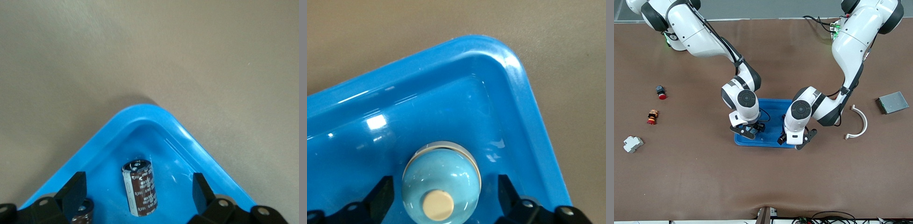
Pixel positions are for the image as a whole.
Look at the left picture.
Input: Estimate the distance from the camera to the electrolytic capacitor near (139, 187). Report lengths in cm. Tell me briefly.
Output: Its depth is about 17.3 centimeters.
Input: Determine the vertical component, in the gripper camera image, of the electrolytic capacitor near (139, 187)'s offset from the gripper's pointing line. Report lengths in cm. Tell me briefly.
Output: A correction of 0.9 centimeters down.
